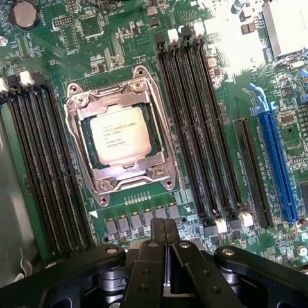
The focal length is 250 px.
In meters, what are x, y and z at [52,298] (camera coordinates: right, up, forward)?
(-0.032, -0.045, 0.077)

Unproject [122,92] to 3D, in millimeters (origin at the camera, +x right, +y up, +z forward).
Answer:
(-25, 49, 201)

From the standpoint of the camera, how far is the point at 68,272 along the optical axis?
0.085m

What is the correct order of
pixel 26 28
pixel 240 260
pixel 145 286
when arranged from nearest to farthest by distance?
pixel 145 286, pixel 240 260, pixel 26 28

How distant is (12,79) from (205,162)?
16.1cm

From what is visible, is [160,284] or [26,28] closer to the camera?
[160,284]

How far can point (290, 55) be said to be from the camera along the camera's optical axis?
20.8 centimetres

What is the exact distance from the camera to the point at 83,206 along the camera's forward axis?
204 mm

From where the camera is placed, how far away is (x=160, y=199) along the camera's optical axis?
207 millimetres

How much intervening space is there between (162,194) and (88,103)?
3.69 inches

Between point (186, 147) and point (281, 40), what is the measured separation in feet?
0.360

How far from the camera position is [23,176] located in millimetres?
202

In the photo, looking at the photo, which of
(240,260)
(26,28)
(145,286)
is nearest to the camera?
(145,286)

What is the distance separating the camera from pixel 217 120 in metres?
0.204

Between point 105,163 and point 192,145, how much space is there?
0.231 ft

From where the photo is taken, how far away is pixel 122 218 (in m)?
0.202

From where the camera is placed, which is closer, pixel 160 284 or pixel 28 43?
pixel 160 284

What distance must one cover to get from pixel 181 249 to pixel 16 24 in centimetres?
20.9

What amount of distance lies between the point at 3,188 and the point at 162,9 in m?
0.188

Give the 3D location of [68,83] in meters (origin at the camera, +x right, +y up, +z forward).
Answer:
(-0.070, 0.058, 0.203)

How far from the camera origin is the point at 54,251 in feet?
0.660

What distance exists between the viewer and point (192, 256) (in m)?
0.098

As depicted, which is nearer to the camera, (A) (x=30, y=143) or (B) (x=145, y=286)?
(B) (x=145, y=286)
